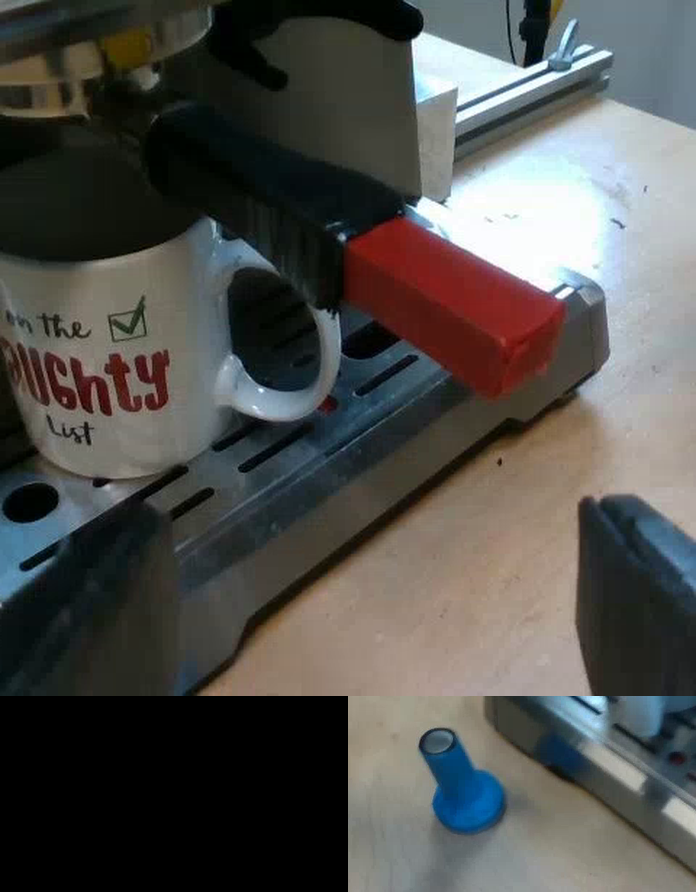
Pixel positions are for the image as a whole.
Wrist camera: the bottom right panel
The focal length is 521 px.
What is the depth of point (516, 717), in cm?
37.1
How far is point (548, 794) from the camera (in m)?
0.38
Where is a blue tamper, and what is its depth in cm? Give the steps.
Location: (459, 784)
Opposite edges: (419, 746), (492, 825)
Size in pixels = sqrt((492 - 419)^2 + (825 - 746)^2) = 108 px
True size ≈ 7.3 cm
Depth = focal length * true size / size in pixels = 521 * 7.3 / 108 = 35.2 cm
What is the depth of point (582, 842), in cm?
35.7
